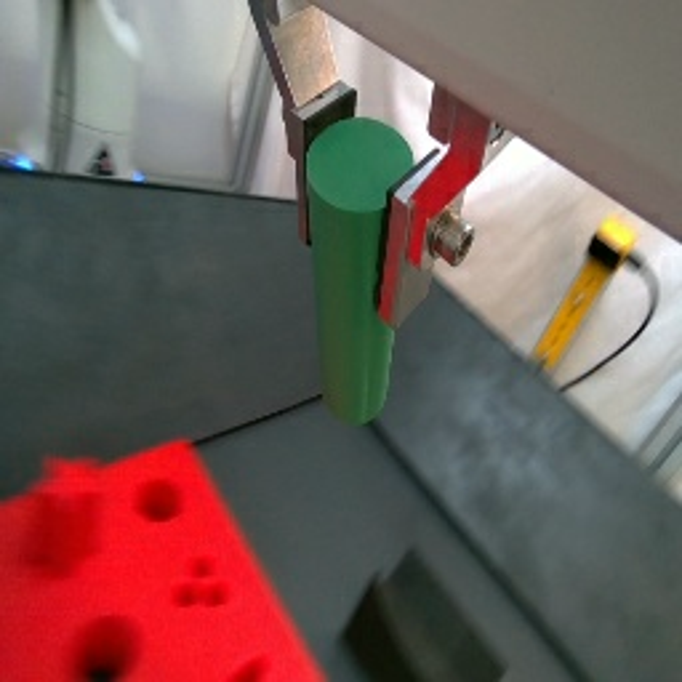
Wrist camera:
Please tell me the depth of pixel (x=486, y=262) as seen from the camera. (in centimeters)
I'd say 70.3cm.

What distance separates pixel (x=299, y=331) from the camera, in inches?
Pixel (x=299, y=331) sits about 22.6in away.

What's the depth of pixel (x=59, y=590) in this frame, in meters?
I'd say 0.268m.

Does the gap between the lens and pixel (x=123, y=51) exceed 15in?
yes

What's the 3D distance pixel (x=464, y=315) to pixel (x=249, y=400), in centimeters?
~34.5cm

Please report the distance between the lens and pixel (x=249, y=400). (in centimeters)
Depth: 50.6cm.

